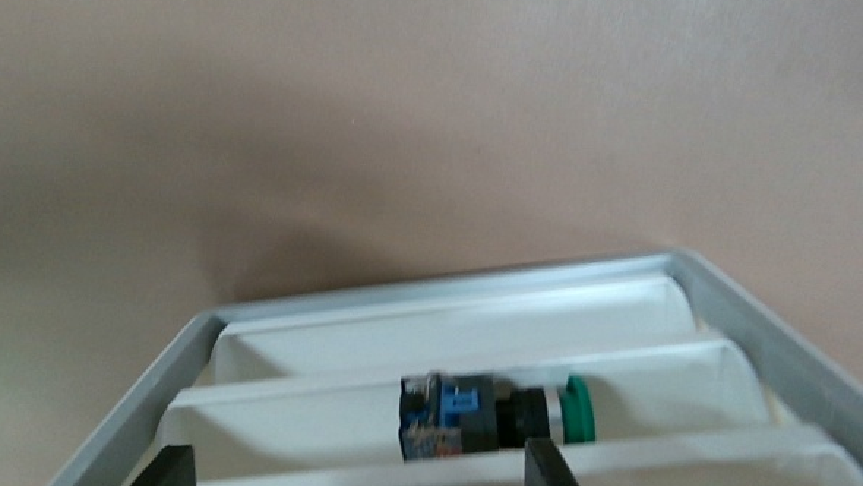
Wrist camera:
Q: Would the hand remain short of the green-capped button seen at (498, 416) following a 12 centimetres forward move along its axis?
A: No
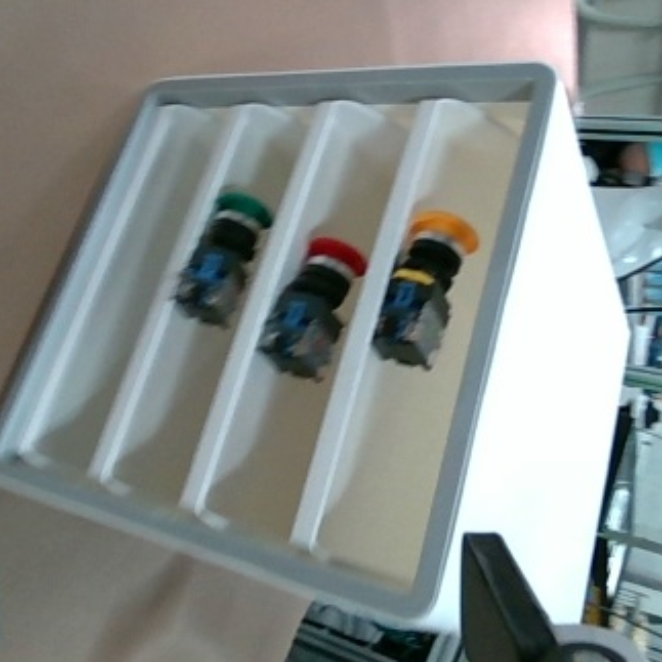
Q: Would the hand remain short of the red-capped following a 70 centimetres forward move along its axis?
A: No
